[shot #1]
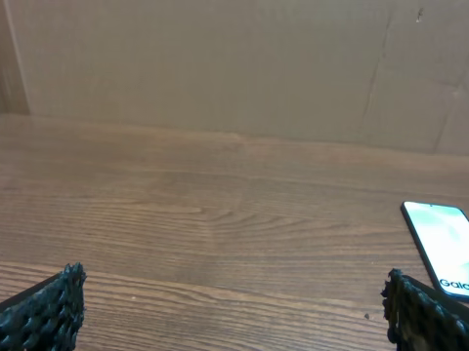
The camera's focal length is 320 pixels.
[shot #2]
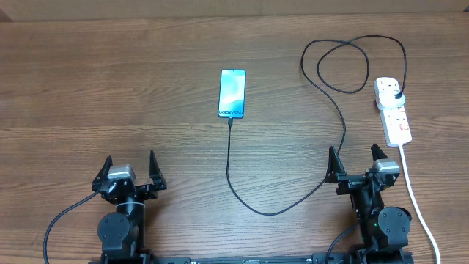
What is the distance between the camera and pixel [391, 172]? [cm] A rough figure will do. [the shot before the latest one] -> The camera is 51 cm from pixel [391, 172].
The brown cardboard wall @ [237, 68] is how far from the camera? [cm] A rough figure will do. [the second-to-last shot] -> I'd say 57 cm.
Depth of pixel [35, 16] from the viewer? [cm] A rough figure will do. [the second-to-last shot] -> Around 57 cm.
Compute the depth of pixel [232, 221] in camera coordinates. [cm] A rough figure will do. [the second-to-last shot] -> Maybe 39 cm.
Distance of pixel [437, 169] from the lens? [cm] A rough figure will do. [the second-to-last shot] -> It's roughly 53 cm from the lens.
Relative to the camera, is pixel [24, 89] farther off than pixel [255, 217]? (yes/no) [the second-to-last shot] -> Yes.
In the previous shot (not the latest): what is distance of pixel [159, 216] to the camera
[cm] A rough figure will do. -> Around 39 cm.
